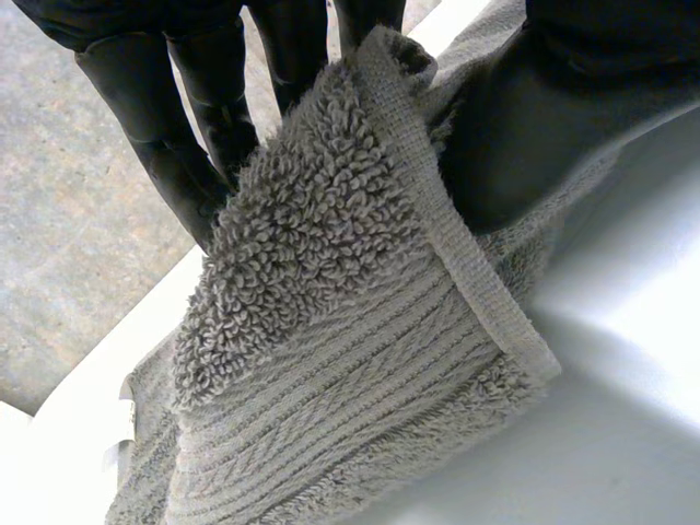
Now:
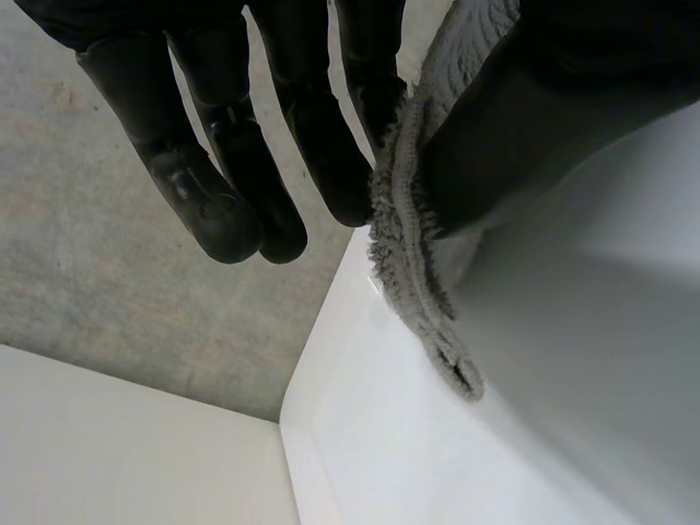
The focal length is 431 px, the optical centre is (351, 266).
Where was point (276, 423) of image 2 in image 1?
[30, 416]
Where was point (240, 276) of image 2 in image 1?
[50, 251]
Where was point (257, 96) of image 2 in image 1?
hidden
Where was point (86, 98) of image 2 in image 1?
out of view
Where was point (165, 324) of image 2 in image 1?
out of view
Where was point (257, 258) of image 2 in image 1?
[77, 240]
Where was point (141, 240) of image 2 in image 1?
out of view
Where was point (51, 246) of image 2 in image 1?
out of view
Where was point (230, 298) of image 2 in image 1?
[29, 270]
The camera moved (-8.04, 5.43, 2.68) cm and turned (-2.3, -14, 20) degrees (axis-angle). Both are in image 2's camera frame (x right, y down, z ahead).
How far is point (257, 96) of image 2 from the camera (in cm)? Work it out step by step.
Same point in image 1: hidden, so can't triangulate
Depth by eye: about 58.1 cm
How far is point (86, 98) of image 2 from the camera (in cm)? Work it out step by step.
Same point in image 1: out of view, so can't triangulate
Depth by eye: about 52.8 cm
